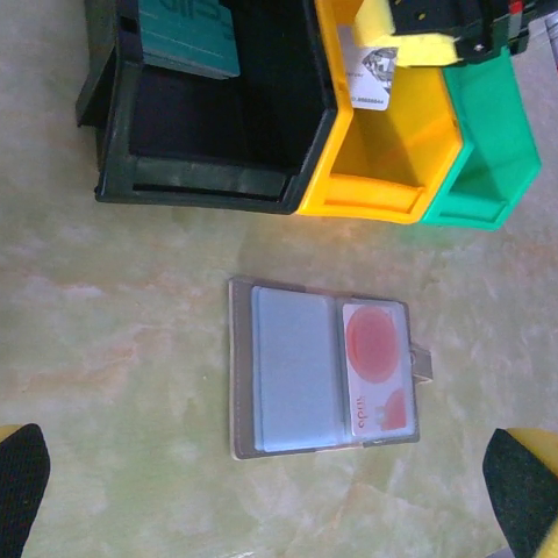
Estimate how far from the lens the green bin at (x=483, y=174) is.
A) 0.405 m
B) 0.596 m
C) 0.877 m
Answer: A
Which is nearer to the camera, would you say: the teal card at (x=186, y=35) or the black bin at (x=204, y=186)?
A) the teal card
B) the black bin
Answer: B
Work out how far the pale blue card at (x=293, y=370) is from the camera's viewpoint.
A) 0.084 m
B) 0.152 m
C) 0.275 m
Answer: C
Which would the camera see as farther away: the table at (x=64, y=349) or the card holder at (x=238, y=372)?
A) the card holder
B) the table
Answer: A
